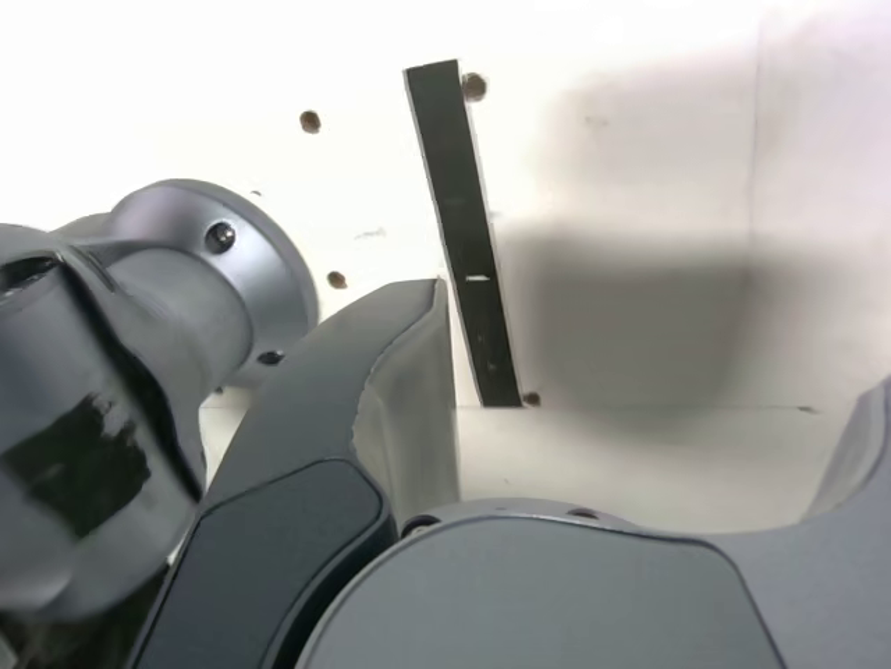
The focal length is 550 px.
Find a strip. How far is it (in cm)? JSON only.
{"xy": [462, 230], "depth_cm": 21.3}
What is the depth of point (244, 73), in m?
0.201
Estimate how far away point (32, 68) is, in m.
0.222
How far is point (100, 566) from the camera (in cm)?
17.6
